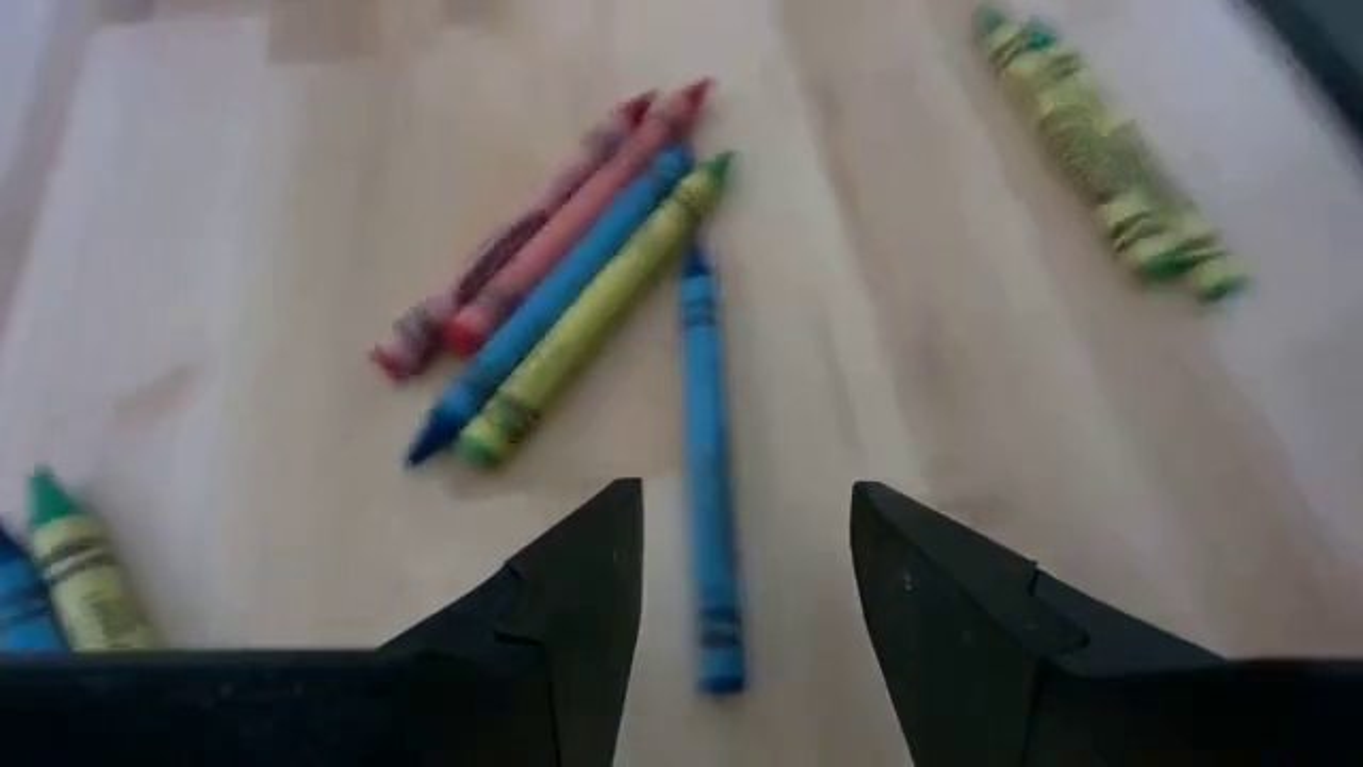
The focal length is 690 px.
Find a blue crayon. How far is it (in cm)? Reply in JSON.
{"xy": [708, 474], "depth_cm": 12.9}
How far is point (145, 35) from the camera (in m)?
0.179
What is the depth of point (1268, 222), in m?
0.167
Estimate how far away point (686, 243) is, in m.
0.153
